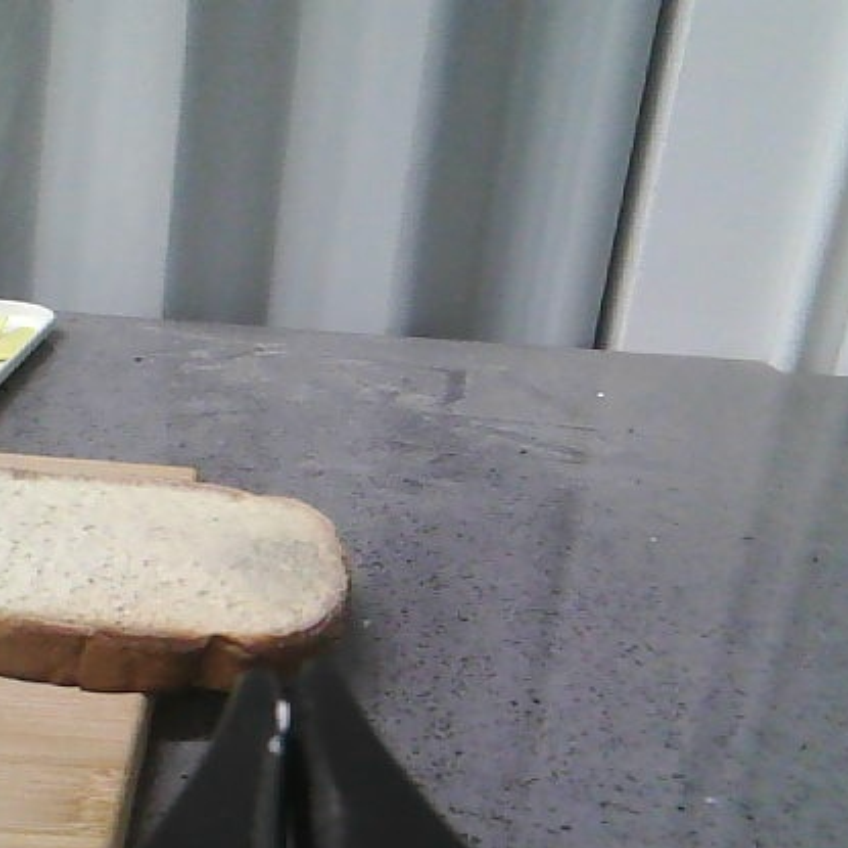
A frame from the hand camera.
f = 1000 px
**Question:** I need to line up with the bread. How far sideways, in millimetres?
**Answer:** 54 mm left

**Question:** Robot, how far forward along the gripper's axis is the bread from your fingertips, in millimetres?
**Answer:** 164 mm

